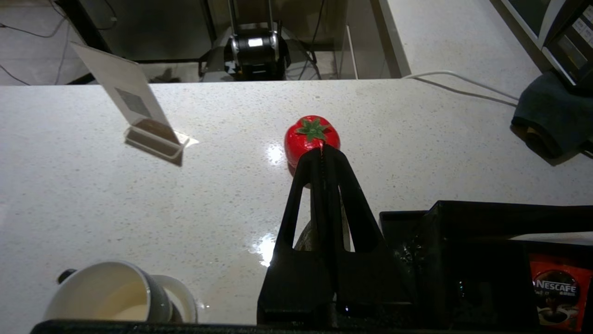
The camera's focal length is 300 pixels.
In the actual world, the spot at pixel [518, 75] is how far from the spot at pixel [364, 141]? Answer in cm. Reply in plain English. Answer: Best guess: 32.7 centimetres.
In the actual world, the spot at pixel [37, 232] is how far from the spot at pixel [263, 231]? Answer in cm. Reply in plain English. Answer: Best guess: 30.4 centimetres.
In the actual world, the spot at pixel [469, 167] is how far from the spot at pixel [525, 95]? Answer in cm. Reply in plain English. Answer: Best guess: 16.3 centimetres.
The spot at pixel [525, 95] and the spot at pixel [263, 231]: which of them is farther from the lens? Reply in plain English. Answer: The farther one is the spot at pixel [525, 95].
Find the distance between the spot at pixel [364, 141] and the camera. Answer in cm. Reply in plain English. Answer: Its depth is about 46.2 centimetres.
